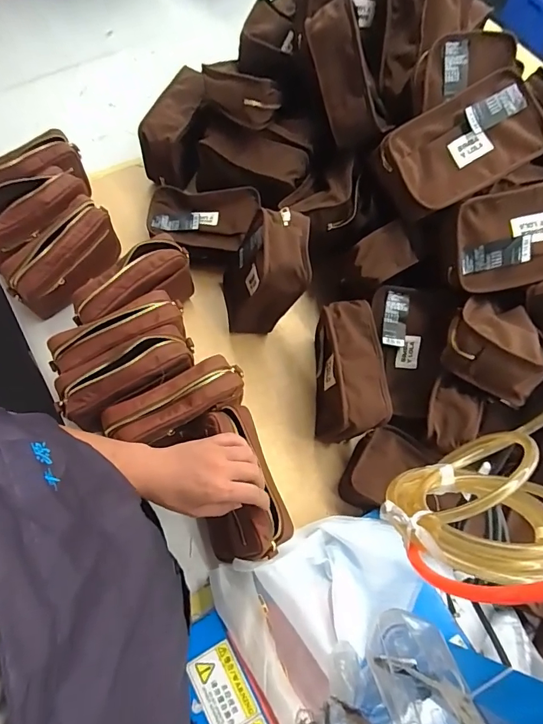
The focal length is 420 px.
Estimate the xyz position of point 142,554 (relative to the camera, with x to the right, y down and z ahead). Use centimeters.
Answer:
(-11.9, 17.8, 36.4)

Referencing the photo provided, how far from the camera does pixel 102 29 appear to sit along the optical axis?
0.893 metres

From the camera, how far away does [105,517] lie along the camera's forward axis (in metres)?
0.331

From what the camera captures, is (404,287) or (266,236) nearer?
(266,236)

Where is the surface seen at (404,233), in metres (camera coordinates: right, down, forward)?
(0.183, -0.179, 0.622)

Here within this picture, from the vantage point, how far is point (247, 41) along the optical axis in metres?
0.723

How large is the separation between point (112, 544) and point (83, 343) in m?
0.303

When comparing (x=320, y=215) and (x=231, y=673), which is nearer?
(x=231, y=673)

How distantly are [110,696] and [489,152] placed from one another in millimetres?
697

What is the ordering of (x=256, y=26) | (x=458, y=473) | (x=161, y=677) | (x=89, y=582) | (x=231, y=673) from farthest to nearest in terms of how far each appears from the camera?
1. (x=256, y=26)
2. (x=231, y=673)
3. (x=458, y=473)
4. (x=161, y=677)
5. (x=89, y=582)

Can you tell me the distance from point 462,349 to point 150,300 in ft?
1.371

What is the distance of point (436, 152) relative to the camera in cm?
59.0

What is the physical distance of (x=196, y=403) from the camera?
53.8 cm

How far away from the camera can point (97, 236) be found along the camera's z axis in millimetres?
637

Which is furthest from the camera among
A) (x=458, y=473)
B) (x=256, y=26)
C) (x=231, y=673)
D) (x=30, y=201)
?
(x=256, y=26)

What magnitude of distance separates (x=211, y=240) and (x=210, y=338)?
163 mm

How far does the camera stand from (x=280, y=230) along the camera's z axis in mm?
581

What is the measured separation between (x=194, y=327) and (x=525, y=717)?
0.595 metres

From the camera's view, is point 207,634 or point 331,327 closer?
point 207,634

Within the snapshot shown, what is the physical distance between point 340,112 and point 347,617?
698 millimetres

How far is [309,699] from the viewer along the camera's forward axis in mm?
482

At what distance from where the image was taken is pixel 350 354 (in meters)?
0.586

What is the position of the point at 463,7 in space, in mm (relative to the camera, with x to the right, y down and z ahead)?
(283, -530, 696)
